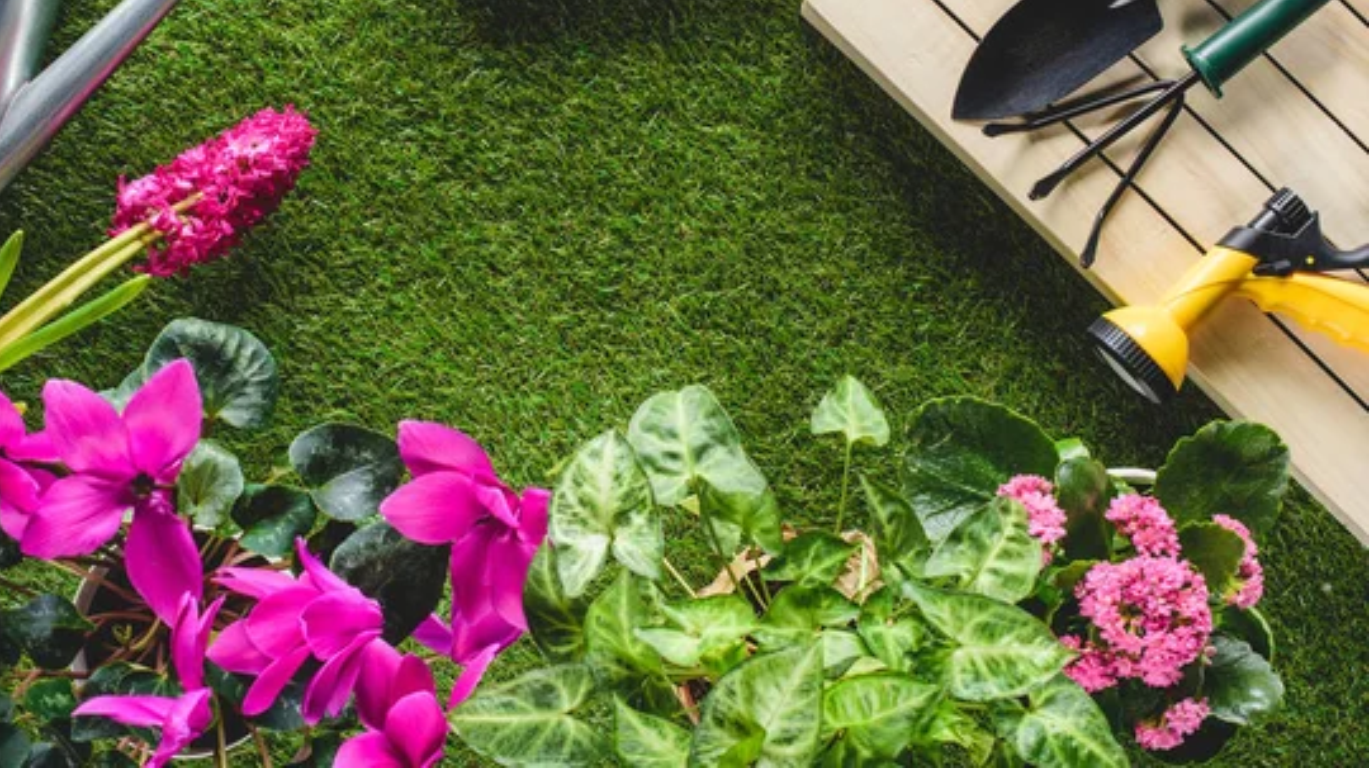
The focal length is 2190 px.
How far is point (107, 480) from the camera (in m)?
0.91
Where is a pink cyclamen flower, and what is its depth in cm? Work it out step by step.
Location: (125, 482)
Edges: (105, 399), (155, 614)
Size in the image = √((155 - 105)² + (614 - 399)²) = 221 px
True size ≈ 9.1 cm
Distance = focal length × true size / size in the image = 2190 × 9.1 / 221 = 90.2 cm
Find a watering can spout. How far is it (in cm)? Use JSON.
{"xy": [100, 54], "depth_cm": 120.6}
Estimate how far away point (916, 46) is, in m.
1.24
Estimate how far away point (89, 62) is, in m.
1.21
